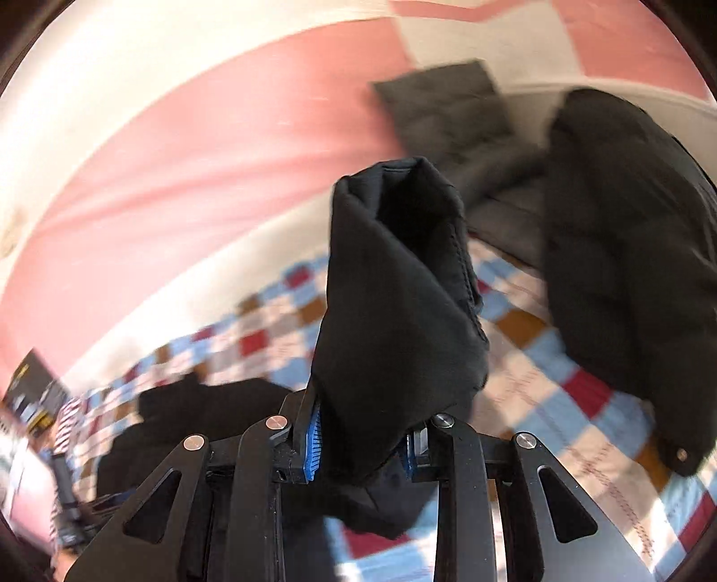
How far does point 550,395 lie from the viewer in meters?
0.266

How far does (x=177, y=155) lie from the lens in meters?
0.484

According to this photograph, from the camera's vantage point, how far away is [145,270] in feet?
1.878

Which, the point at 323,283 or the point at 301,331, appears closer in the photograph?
the point at 301,331

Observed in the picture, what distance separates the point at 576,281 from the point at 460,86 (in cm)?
58.6

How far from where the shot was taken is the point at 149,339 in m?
0.650

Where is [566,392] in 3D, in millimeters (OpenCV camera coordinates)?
(262, 115, 257)

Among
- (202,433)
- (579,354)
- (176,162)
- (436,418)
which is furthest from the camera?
(176,162)

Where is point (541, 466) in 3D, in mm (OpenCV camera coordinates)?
(46, 42, 48)

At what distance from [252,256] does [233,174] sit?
21.6cm

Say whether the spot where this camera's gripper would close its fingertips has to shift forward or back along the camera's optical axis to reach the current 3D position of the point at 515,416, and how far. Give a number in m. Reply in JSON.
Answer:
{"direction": "forward", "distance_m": 0.141}

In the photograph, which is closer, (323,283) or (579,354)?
(579,354)

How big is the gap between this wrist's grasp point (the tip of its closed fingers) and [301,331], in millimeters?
447

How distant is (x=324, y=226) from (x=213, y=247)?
0.292m

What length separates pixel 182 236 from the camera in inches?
22.70

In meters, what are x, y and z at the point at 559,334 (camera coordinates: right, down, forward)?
(0.295, 0.050, 0.324)

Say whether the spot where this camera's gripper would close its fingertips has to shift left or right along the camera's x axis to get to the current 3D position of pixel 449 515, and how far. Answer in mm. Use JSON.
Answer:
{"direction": "right", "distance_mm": 18}

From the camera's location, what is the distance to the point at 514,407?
280 millimetres

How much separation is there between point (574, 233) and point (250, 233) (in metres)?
0.668

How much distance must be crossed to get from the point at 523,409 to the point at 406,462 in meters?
0.288

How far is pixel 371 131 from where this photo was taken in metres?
0.603

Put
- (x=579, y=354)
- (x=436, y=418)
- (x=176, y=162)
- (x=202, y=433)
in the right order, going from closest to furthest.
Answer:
(x=436, y=418)
(x=579, y=354)
(x=202, y=433)
(x=176, y=162)

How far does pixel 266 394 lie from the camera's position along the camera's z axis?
0.385m

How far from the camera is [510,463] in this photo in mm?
57

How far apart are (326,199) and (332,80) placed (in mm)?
317

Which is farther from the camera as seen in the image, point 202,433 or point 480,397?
point 202,433

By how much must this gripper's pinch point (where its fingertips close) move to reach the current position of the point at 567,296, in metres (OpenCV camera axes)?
(0.286, -0.042, 0.169)
